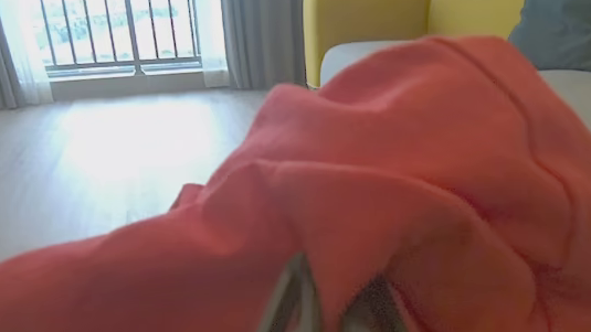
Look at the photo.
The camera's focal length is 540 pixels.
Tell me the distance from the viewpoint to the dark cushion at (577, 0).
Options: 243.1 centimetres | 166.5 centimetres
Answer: 166.5 centimetres
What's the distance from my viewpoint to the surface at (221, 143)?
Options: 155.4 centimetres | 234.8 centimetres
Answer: 234.8 centimetres
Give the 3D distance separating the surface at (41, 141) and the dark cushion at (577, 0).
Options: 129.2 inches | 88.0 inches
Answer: 88.0 inches
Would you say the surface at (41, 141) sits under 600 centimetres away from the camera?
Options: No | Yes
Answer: Yes
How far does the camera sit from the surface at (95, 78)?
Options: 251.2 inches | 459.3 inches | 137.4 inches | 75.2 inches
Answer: 137.4 inches
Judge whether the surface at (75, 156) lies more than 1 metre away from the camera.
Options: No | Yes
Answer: Yes
